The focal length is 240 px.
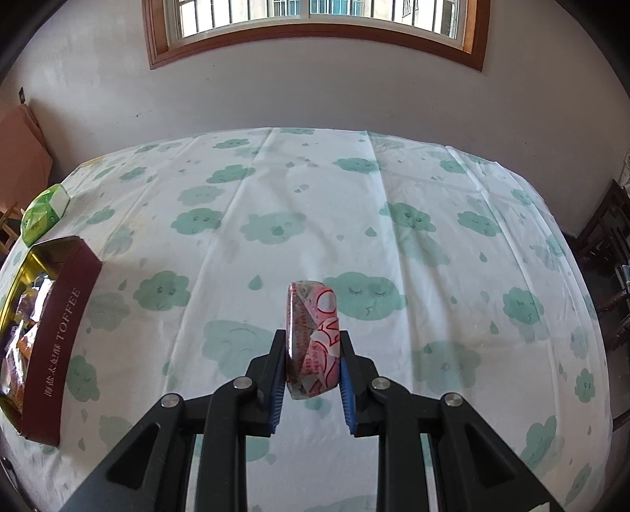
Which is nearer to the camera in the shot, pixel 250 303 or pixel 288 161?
pixel 250 303

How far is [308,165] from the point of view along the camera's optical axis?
313 millimetres

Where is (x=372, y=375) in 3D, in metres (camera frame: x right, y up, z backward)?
(0.023, -0.039, -0.083)

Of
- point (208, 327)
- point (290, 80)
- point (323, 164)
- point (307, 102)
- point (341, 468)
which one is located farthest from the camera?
point (307, 102)

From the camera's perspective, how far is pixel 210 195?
275 millimetres

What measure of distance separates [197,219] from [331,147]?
0.238 m

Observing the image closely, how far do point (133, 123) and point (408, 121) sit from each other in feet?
4.851

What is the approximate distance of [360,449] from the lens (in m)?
0.123

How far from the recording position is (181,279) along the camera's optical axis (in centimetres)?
20.1

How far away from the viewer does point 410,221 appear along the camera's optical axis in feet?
0.806

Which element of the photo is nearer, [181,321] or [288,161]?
[181,321]

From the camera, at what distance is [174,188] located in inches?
11.58

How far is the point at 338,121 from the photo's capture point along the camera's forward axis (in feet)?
3.013

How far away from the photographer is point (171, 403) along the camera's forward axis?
0.203ft

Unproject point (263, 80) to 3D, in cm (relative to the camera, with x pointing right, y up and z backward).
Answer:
(-20.1, 83.2, -78.9)

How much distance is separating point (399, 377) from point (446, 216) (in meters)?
0.204

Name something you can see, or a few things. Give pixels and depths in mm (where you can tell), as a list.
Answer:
- toffee tin (59, 335)
- pink-and-red wrapped snack (312, 338): 101 mm
- window (315, 31)
- cloud-print tablecloth (433, 244): 226 mm

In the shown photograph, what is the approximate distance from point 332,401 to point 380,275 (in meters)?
0.113
